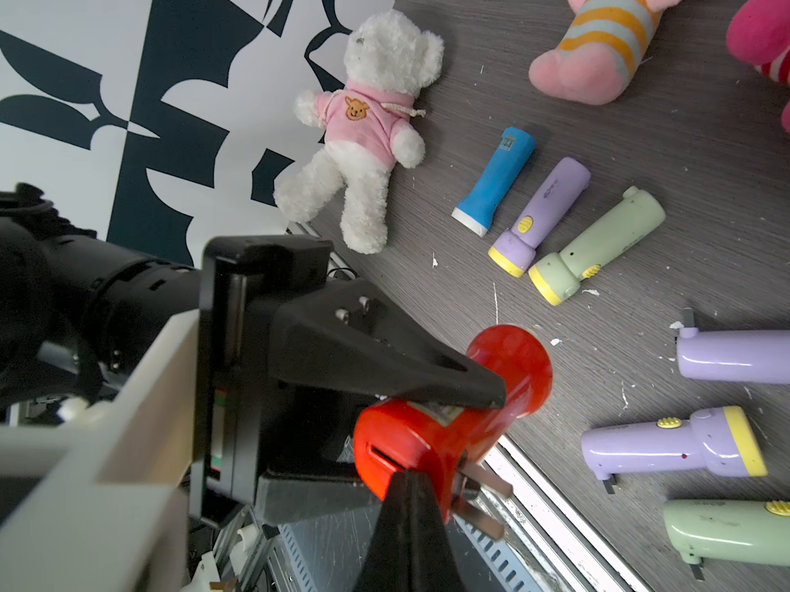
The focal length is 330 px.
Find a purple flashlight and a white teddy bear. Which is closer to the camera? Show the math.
Purple flashlight: pixel (512, 251), depth: about 35.2 cm
White teddy bear: pixel (393, 56), depth: about 43.2 cm
Depths: 35.2 < 43.2
Answer: purple flashlight
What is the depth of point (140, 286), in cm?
13.6
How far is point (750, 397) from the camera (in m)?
0.27
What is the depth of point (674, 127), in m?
0.31
